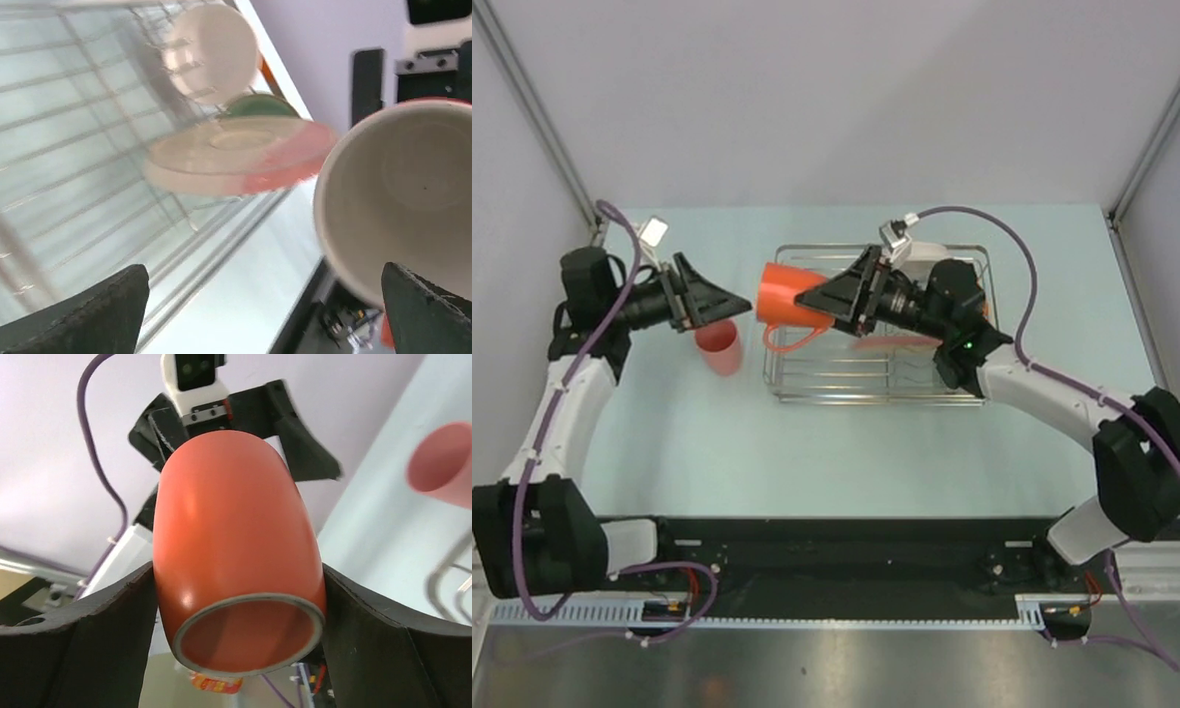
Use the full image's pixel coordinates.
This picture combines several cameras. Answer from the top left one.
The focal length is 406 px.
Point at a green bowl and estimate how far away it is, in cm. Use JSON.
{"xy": [262, 106], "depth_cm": 50.1}
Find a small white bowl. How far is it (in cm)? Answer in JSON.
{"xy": [211, 51], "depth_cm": 49.0}
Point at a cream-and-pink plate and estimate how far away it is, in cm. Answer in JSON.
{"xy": [243, 154], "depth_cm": 37.8}
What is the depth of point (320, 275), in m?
0.702
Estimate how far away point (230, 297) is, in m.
0.514
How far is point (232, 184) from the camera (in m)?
0.336
